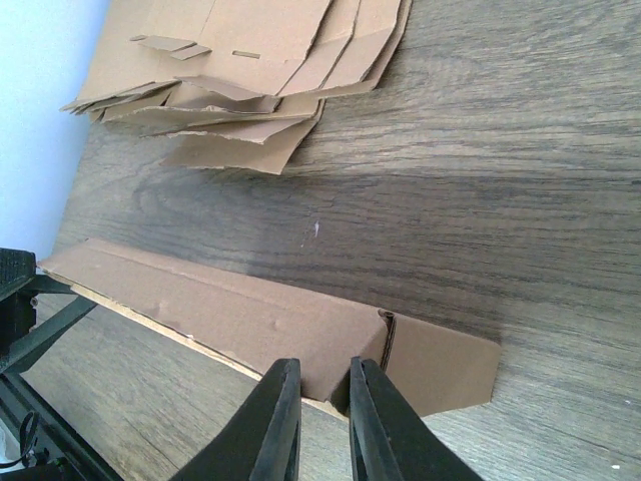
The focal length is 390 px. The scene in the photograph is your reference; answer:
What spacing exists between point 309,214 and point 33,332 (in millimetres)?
197

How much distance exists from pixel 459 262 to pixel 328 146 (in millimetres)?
139

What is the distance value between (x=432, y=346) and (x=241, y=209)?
0.255 meters

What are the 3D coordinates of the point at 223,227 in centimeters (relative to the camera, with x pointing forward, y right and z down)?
(36.1, -8.8, -1.2)

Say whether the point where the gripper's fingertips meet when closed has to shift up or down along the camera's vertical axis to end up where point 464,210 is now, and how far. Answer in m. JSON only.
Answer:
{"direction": "up", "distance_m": 0.052}

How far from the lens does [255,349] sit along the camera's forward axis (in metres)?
0.108

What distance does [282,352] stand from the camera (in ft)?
0.339

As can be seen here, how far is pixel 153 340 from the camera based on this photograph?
387mm

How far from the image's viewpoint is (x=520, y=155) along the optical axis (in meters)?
0.220

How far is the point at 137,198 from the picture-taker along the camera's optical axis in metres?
0.472

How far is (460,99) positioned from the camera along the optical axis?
24.9cm

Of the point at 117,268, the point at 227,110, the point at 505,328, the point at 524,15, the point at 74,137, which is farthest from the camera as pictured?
the point at 74,137

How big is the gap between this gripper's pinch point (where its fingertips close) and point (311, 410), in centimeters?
18.7

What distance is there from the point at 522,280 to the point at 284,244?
6.78 inches

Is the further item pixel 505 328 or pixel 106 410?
pixel 106 410

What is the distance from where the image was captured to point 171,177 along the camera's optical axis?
0.435 m

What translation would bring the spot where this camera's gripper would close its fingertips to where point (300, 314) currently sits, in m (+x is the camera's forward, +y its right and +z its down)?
(0.020, -0.007, -0.013)

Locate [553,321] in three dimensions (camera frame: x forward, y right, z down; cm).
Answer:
(19.3, 11.7, 4.0)

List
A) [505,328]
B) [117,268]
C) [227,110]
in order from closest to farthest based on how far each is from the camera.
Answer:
[117,268] < [505,328] < [227,110]

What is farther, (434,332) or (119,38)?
(119,38)

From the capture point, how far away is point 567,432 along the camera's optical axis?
179 mm

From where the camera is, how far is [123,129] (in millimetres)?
539

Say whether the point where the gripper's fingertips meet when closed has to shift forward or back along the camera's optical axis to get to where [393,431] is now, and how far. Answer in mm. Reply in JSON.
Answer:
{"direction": "back", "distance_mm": 34}

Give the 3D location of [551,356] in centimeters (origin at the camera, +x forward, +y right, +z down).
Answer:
(19.0, 11.4, 5.7)

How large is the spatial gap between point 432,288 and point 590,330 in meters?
0.080

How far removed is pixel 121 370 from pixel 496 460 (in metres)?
0.369
